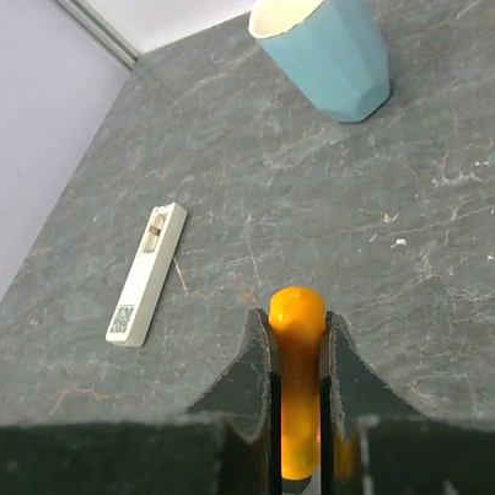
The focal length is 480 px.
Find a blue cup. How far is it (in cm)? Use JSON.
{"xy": [313, 25], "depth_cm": 32.6}
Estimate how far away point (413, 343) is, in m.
0.29
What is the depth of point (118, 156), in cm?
67.5
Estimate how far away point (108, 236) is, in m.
0.58
